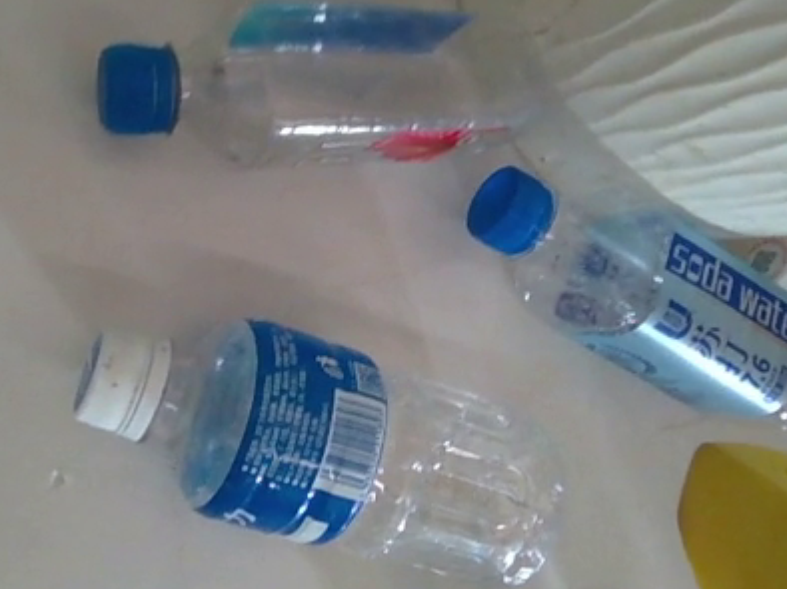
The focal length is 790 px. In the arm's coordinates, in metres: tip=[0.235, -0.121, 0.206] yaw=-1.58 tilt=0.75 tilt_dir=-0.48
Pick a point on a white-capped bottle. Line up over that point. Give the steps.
White-capped bottle: pixel (320, 438)
Spot straight below the gripper: (97, 414)
Offset right in the image ≈ 0.061 m
Offset up in the image ≈ -0.007 m
Image right, in the arm's axes = (cos(yaw), sin(yaw)) = (cos(-1.58), sin(-1.58)) = (-0.009, -1.000)
Image up, in the arm's axes = (-sin(yaw), cos(yaw)) = (1.000, -0.009)
Move = offset right × image right + offset up × image up = 0.061 × (-0.009, -1.000) + (-0.007) × (1.000, -0.009) = (-0.008, -0.061) m
Target = tip + move = (0.235, -0.121) + (-0.008, -0.061) = (0.227, -0.182) m
Length of the move = √((-0.008)² + (-0.061)²) = 0.062 m
Lined up to begin with (within 0.02 m)? 0.062 ≥ 0.02, so no
